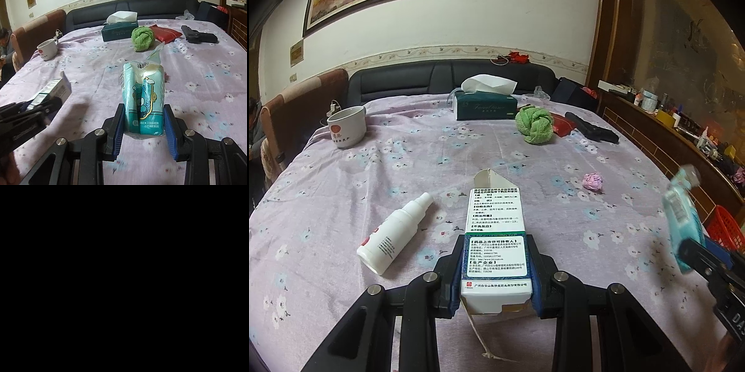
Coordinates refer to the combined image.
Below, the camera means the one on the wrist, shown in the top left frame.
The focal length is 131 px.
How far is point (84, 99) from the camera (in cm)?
23.6
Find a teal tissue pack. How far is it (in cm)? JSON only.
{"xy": [143, 95], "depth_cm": 10.6}
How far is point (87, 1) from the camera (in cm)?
157.1
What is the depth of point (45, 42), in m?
0.436
